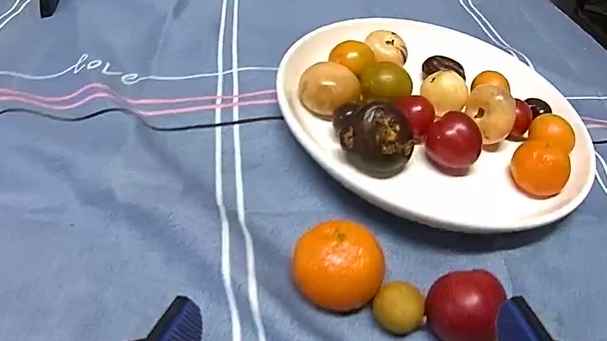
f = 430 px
range to the small yellow fruit at (398, 308):
0.197 meters
the small yellow fruit at (398, 308) width estimate:
0.025 meters
3D dist the red fruit at (464, 310) to the blue striped cloth at (69, 195):
0.238 meters
lens-to-red fruit at (464, 310) distance:
0.191 meters
